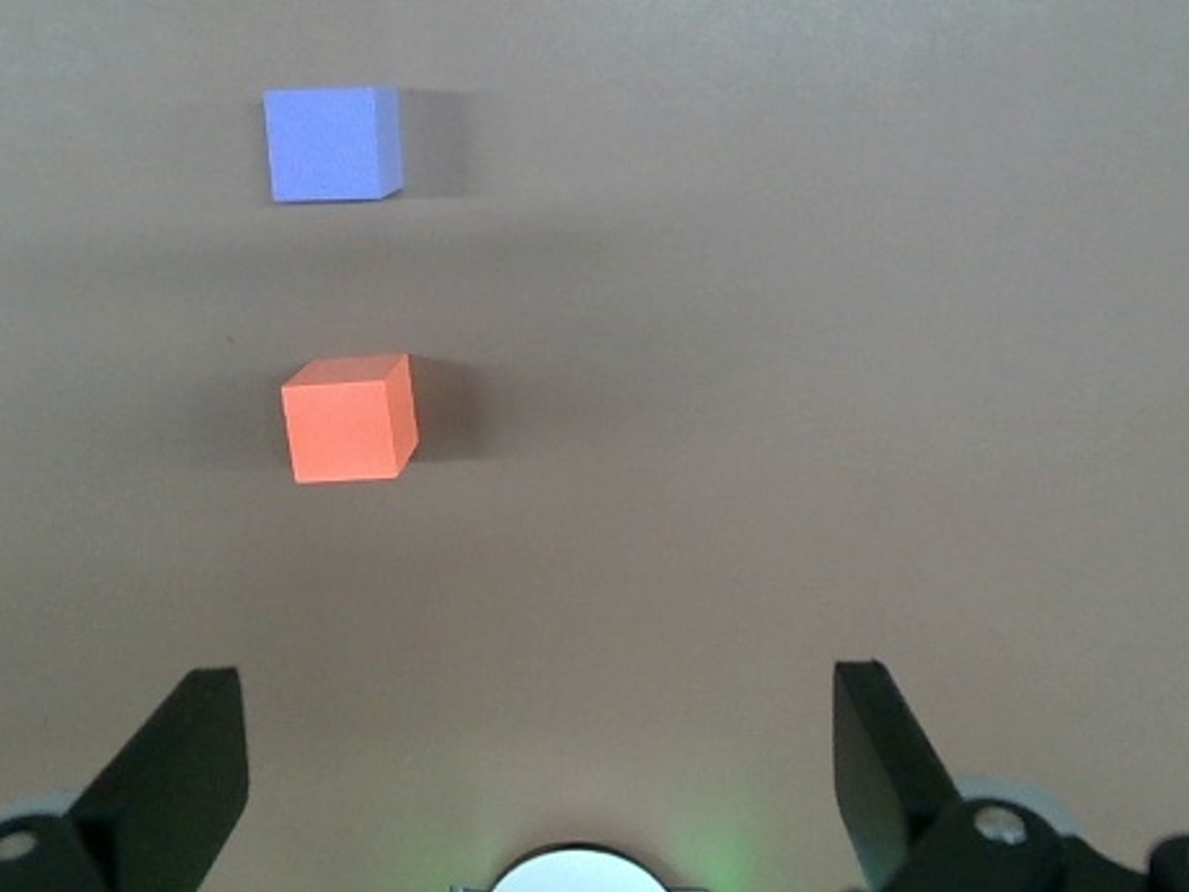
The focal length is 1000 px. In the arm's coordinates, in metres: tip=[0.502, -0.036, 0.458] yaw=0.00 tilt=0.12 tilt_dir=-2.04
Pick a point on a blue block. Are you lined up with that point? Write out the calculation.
Blue block: pixel (332, 138)
Spot straight below the gripper: (621, 246)
Gap right in the image ≈ -0.154 m
Gap up in the image ≈ 0.071 m
Image right, in the arm's axes = (cos(yaw), sin(yaw)) = (cos(0.00), sin(0.00)) = (1.000, 0.000)
Image up, in the arm's axes = (-sin(yaw), cos(yaw)) = (0.000, 1.000)
Move = gap right * image right + gap up * image up = -0.154 * (1.000, 0.000) + 0.071 * (0.000, 1.000) = (-0.154, 0.071) m
New position = tip + move = (0.502, -0.036) + (-0.154, 0.071) = (0.348, 0.035) m
Distance to move = sqrt((-0.154)^2 + 0.071^2) = 0.170 m
Lined up (within 0.02 m)? 0.170 >= 0.02, so no
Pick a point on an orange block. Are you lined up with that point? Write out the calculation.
Orange block: pixel (350, 409)
Spot straight below the gripper: (621, 246)
Gap right in the image ≈ -0.156 m
Gap up in the image ≈ -0.085 m
Image right, in the arm's axes = (cos(yaw), sin(yaw)) = (cos(0.00), sin(0.00)) = (1.000, 0.000)
Image up, in the arm's axes = (-sin(yaw), cos(yaw)) = (0.000, 1.000)
Move = gap right * image right + gap up * image up = -0.156 * (1.000, 0.000) + (-0.085) * (0.000, 1.000) = (-0.156, -0.085) m
New position = tip + move = (0.502, -0.036) + (-0.156, -0.085) = (0.346, -0.121) m
Distance to move = sqrt((-0.156)^2 + (-0.085)^2) = 0.178 m
Lined up (within 0.02 m)? 0.178 >= 0.02, so no
